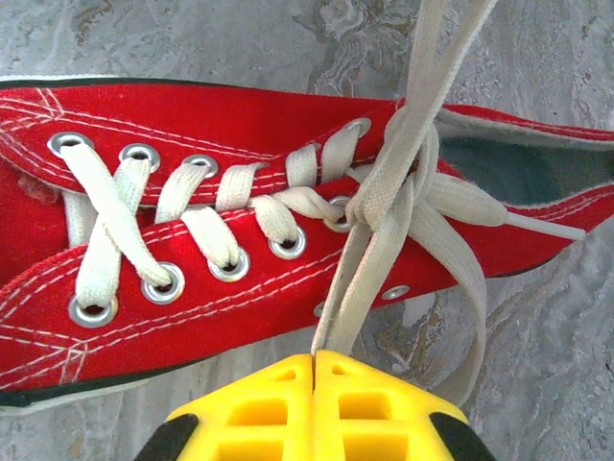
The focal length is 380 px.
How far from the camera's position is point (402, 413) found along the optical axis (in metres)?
0.064

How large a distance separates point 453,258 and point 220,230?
61mm

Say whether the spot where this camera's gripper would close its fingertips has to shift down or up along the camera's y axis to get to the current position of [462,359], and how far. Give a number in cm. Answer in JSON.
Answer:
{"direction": "down", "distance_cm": 1.8}

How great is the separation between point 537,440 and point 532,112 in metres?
0.162

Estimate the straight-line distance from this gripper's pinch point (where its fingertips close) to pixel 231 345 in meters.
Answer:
0.022

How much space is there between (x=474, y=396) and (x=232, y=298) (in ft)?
0.389

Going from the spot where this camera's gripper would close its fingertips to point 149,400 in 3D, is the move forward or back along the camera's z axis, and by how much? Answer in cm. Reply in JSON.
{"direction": "forward", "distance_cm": 2.5}

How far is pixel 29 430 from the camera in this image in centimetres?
10.8

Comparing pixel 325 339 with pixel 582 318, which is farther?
pixel 582 318

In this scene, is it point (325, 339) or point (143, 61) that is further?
point (143, 61)

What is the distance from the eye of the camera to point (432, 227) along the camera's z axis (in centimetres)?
9.5

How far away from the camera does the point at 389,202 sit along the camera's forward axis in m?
0.085

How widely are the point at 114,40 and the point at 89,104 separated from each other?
5.9 centimetres

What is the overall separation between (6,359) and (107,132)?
2.29 inches

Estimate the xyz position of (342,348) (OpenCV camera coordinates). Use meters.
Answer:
(0.009, 0.031, 0.098)

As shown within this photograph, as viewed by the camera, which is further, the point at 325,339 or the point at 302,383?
the point at 325,339

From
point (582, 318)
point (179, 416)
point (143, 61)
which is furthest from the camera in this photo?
point (582, 318)

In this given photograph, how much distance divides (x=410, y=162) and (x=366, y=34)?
0.412 ft

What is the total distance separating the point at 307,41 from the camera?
16.9 cm

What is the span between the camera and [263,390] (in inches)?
2.86

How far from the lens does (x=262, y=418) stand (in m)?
0.073

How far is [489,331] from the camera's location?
0.162 metres

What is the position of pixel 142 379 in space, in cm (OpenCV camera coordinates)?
(-4.1, 3.7, 9.3)

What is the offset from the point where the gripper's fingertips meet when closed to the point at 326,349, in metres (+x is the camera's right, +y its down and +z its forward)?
(0.004, -0.005, 0.004)

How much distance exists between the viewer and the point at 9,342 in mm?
77

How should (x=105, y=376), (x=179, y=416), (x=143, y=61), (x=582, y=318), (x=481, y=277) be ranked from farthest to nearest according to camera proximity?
(x=582, y=318)
(x=143, y=61)
(x=481, y=277)
(x=105, y=376)
(x=179, y=416)

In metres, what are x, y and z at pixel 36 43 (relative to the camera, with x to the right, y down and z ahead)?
(-0.098, -0.067, 0.134)
